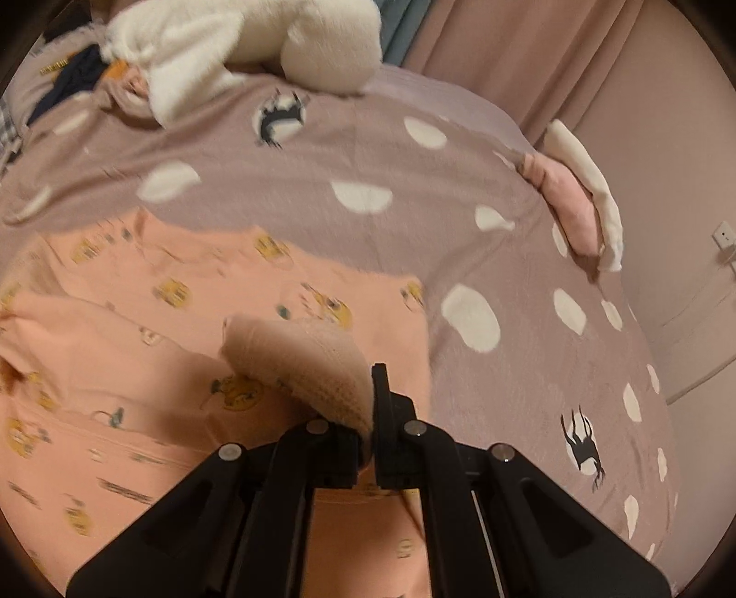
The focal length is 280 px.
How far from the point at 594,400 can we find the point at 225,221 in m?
0.41

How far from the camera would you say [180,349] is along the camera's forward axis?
13.0 centimetres

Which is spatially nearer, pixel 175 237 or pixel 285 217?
pixel 175 237

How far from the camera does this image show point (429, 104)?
1.556ft

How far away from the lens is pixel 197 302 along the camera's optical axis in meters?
0.15

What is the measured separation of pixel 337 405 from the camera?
0.07 m

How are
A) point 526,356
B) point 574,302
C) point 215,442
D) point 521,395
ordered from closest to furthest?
1. point 215,442
2. point 521,395
3. point 526,356
4. point 574,302

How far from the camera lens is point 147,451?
7.6cm

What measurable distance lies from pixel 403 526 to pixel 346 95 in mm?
462

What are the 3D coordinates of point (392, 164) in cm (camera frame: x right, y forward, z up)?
(3.0, 30.2, 15.9)

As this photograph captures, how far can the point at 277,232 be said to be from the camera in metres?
0.21

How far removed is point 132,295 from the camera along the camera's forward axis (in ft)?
0.44

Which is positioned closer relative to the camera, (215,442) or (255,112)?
(215,442)

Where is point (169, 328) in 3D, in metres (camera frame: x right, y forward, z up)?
(-0.116, 0.135, -0.016)

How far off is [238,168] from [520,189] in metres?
0.39

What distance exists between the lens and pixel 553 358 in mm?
236

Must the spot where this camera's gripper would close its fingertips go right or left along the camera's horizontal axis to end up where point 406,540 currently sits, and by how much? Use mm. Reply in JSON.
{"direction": "right", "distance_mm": 21}

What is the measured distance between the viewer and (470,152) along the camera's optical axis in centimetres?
34.6

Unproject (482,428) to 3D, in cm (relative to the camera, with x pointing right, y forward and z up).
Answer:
(8.0, 16.9, -8.9)

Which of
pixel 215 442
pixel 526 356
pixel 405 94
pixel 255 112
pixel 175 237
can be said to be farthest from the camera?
pixel 405 94

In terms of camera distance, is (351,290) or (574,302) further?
(574,302)

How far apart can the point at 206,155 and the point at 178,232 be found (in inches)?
4.52

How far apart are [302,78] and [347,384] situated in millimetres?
389

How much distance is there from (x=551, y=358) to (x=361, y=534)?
23.7cm

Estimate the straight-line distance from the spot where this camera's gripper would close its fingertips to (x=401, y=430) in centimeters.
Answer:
5.8

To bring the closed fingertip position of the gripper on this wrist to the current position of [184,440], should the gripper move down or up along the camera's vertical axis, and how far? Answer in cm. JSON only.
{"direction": "down", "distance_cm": 2.0}

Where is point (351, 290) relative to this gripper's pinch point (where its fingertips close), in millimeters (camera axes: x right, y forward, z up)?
(-10, 63, 41)
